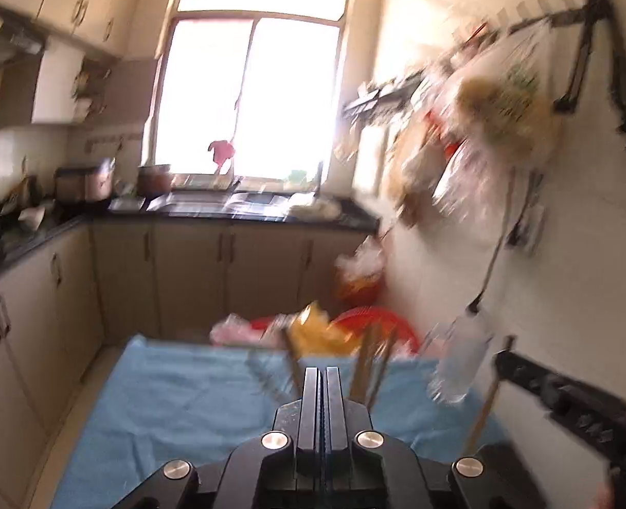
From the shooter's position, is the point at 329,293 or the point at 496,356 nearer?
the point at 496,356

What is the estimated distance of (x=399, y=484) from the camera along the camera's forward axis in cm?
5.7

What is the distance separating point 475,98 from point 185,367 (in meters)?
0.744

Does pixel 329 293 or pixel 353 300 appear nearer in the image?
pixel 353 300

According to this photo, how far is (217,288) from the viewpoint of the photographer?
5.009 feet

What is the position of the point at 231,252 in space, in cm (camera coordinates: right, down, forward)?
(-39.0, -1.2, 147.9)

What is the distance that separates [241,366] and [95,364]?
4.469 feet

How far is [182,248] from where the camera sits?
1.434 m

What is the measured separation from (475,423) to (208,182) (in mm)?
1944

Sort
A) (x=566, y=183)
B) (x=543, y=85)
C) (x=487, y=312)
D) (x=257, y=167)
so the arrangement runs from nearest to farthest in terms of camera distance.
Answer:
(x=543, y=85) < (x=566, y=183) < (x=487, y=312) < (x=257, y=167)

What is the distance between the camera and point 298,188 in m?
2.010

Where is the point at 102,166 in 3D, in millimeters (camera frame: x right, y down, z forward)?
(-1050, -476, 1294)

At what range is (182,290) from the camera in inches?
59.12

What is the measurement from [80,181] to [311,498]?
5.484 feet

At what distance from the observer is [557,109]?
43.1cm

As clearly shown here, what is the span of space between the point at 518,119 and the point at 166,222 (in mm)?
1409

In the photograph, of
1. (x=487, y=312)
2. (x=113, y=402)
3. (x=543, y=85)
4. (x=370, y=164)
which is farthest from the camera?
(x=370, y=164)

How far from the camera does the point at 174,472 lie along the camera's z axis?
0.193 ft

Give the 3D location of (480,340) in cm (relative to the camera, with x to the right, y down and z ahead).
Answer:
(29.2, 14.2, 47.9)

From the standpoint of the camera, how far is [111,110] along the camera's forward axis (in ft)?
5.252

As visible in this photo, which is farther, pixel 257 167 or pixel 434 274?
pixel 257 167

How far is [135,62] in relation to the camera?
1.528 meters

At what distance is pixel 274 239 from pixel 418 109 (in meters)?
0.889
